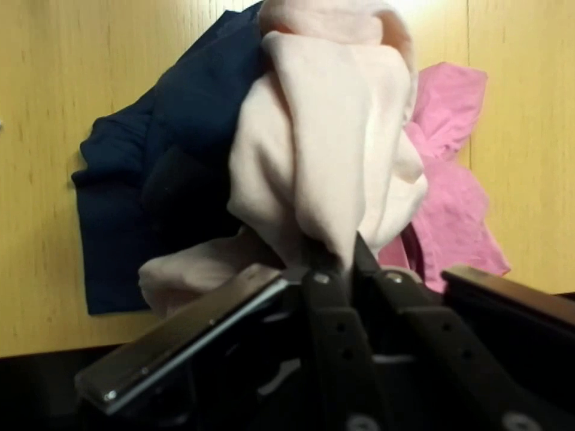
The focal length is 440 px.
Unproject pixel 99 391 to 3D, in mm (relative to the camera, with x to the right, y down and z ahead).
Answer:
(-35, 33, 81)

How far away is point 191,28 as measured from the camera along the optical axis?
1.353 feet

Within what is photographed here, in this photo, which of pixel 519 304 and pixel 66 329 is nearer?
pixel 519 304

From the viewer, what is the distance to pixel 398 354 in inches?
4.29

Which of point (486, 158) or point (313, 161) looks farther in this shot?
point (486, 158)

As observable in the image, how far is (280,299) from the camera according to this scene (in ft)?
0.39

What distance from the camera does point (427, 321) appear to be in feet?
0.34

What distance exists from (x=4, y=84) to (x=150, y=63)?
0.13 meters

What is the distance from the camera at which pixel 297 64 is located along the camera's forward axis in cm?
15.7

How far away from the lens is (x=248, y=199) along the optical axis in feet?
0.52

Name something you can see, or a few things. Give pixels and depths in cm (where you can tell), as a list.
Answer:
- cream shirt (325, 138): 15.3 cm
- navy garment (133, 180)

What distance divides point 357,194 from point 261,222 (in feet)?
0.12

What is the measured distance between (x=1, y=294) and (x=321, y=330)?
16.10 inches

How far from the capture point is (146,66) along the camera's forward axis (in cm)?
40.7

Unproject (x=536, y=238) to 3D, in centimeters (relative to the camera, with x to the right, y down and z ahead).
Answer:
(27.9, 2.6, 51.2)

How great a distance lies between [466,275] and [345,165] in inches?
2.04

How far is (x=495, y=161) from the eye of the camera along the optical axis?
1.606 feet
